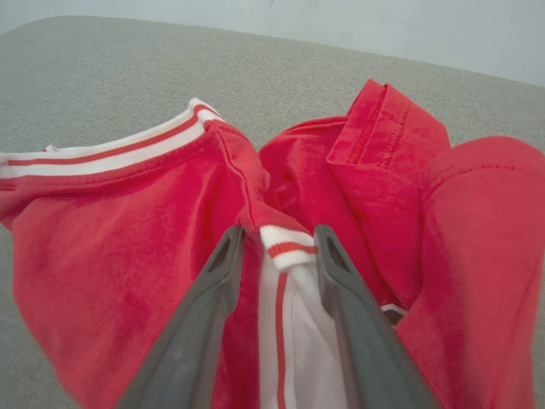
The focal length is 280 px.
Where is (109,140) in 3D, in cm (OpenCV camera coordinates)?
(-12.7, -5.0, 22.4)

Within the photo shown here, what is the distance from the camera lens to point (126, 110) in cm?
24.6

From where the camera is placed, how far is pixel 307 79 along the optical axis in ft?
0.894

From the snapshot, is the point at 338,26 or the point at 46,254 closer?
the point at 46,254

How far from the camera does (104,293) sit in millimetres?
135

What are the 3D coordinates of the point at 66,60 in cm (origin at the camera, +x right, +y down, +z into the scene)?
(-23.4, -16.4, 32.1)

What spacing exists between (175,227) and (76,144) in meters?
0.142

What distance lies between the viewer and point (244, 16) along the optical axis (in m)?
0.450

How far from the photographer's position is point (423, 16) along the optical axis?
0.358m

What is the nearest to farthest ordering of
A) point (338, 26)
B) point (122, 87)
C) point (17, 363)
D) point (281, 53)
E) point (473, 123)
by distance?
point (17, 363) → point (473, 123) → point (122, 87) → point (281, 53) → point (338, 26)

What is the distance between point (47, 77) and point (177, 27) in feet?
0.554

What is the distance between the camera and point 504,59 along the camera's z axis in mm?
352

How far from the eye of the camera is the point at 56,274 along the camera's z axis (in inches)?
5.67

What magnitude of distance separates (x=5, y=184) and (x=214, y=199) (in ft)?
0.452

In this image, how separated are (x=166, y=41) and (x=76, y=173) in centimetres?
24.4

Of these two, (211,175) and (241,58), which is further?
(241,58)

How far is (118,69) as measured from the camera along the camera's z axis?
29.5 centimetres

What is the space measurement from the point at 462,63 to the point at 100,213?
475 millimetres

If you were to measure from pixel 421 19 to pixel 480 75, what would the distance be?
13.4 centimetres

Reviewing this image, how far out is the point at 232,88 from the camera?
26.1cm

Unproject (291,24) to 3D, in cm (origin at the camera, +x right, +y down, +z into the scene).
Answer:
(3.0, -28.3, 43.3)

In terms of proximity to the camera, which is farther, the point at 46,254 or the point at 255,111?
the point at 255,111

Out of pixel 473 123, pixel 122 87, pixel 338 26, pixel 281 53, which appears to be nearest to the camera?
pixel 473 123
